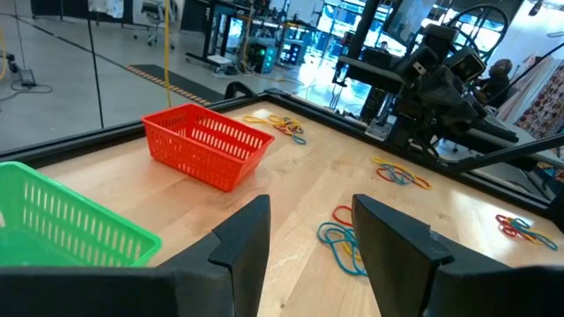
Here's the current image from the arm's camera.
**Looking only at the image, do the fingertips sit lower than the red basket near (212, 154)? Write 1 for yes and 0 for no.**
1

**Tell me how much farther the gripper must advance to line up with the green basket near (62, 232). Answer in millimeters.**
92

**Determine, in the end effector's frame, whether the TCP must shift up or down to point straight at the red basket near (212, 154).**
down

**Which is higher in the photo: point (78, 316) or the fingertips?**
the fingertips

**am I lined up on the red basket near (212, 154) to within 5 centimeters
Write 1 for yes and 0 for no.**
0

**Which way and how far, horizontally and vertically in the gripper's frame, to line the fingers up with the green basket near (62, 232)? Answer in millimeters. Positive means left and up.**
(184, -72)

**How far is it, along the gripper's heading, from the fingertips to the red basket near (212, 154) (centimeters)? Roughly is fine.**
23

